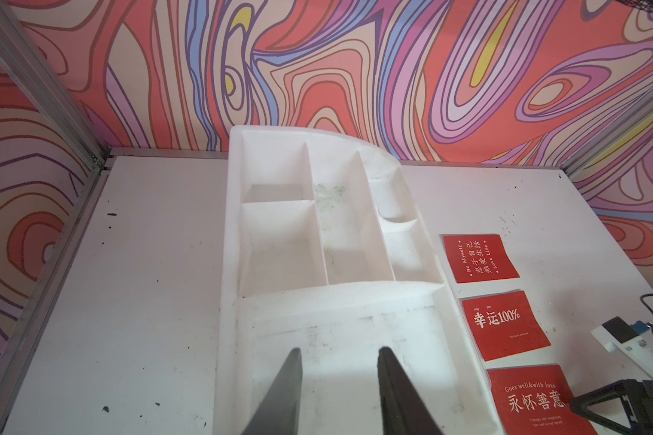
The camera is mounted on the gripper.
- How far ahead, along the approach direction, is the white organizer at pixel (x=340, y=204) from the gripper fingers?
- 6.6 in
